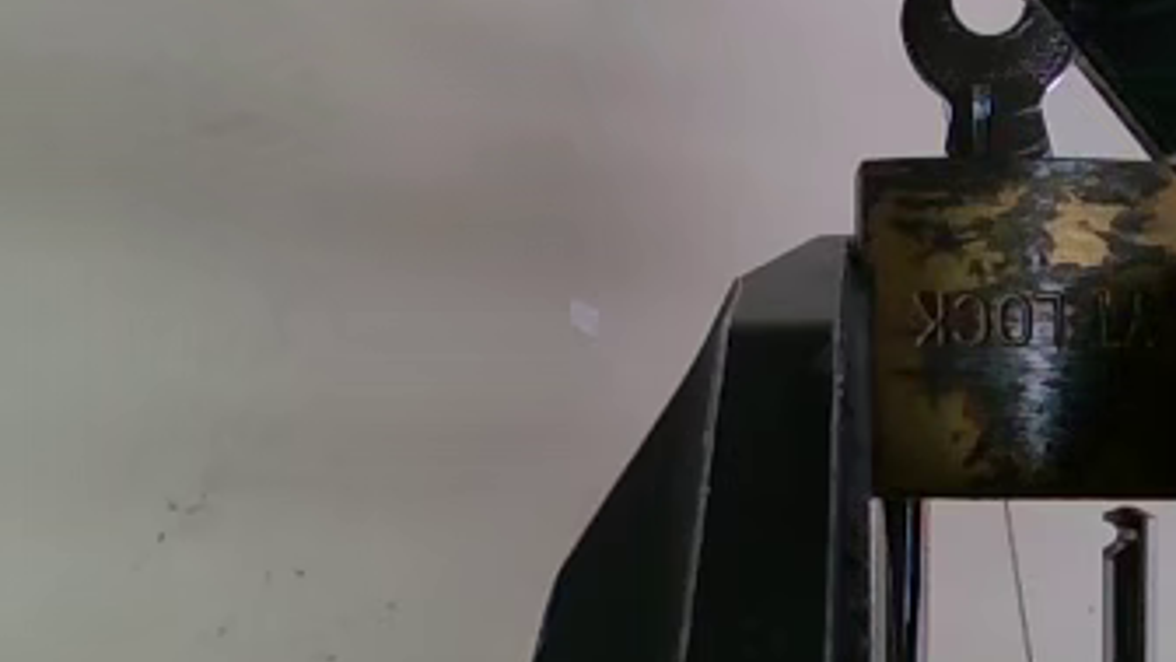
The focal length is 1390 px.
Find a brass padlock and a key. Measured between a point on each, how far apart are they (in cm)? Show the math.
Brass padlock: at (1023, 366), depth ≈ 9.2 cm
Key: at (988, 50), depth ≈ 10.1 cm
Offset in the image plane ≈ 2.2 cm
Depth offset = 10.1 − 9.2 = 0.9 cm
Straight-line distance = √(offset in the image plane² + depth offset²) = √(2.2² + 0.9²) = 2.4 cm
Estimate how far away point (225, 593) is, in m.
0.175
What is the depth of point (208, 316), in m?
0.187
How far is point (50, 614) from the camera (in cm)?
16.0
